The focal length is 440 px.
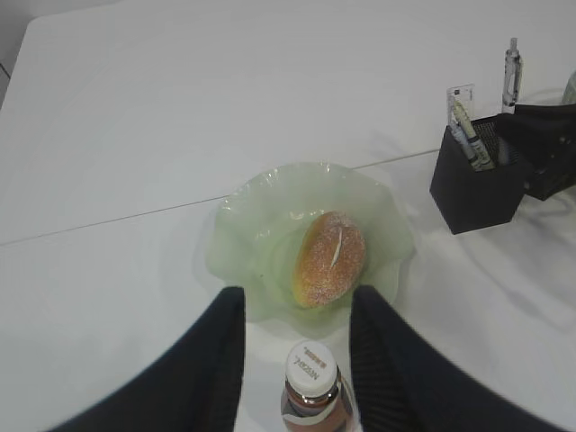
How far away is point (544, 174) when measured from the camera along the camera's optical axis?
1.364 ft

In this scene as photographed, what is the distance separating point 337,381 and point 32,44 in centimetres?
91.0

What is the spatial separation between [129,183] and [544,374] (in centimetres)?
53.9

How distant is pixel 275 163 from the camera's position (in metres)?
0.62

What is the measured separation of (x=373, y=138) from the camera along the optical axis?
2.076 ft

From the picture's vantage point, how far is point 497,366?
0.42m

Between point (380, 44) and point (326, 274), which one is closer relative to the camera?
point (326, 274)

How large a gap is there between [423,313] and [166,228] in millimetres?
323

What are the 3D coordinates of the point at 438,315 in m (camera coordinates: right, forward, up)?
(0.155, 0.460, -0.117)

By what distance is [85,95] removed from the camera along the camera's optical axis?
0.76 meters

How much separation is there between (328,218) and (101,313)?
274 mm

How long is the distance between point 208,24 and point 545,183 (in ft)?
2.25

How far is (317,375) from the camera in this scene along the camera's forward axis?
0.27 m

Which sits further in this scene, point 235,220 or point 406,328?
point 235,220

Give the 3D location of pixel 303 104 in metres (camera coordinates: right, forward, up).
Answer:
(0.023, 0.694, 0.152)

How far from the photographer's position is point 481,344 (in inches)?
17.20

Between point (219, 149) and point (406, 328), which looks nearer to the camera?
point (406, 328)

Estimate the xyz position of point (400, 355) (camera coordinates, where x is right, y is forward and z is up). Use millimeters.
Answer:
(21, 84, -29)

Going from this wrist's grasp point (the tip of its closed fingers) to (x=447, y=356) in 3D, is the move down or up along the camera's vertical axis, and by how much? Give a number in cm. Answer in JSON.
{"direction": "down", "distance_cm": 11.9}

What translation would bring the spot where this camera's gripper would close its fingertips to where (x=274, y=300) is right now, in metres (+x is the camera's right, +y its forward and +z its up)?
(-0.019, 0.362, -0.076)

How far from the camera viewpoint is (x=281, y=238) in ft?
1.75

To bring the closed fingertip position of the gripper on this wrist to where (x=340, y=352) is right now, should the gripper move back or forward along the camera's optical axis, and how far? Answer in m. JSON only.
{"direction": "forward", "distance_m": 0.325}

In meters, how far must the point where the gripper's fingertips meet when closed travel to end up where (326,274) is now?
0.32

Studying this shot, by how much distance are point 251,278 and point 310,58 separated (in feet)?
1.44

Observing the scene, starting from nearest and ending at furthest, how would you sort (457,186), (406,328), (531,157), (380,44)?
(406,328) → (531,157) → (457,186) → (380,44)

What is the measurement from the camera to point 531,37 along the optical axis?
2.446 feet

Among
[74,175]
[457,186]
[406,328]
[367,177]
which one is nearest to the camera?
[406,328]
